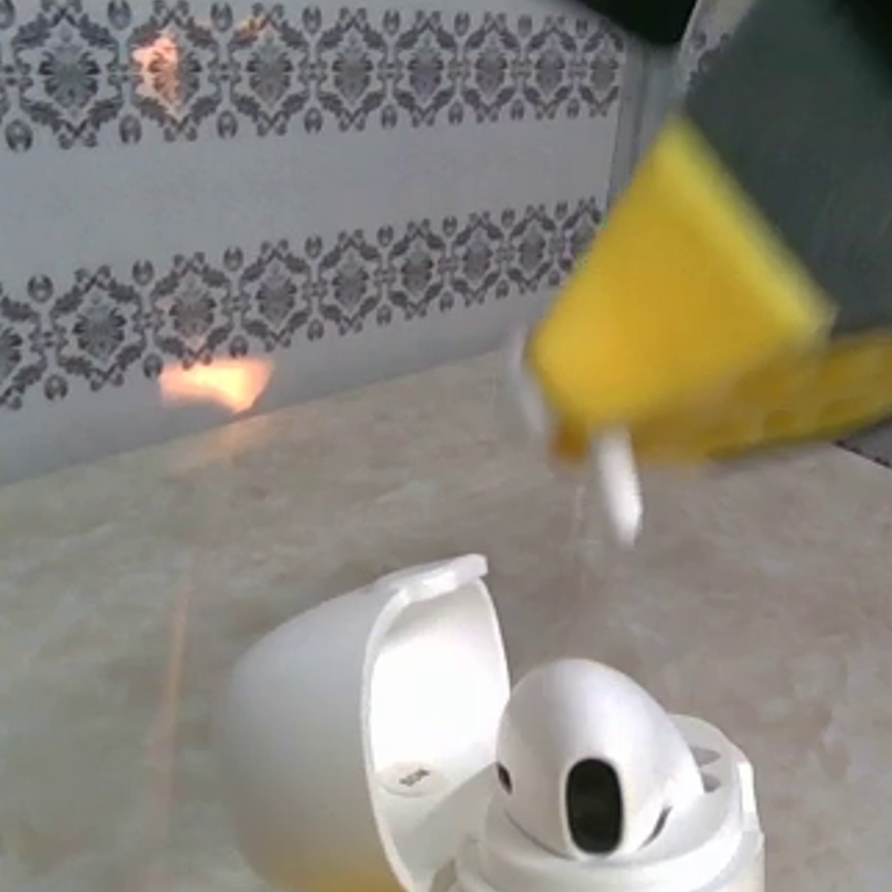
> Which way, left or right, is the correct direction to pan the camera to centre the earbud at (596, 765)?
right
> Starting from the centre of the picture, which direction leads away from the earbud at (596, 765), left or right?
left
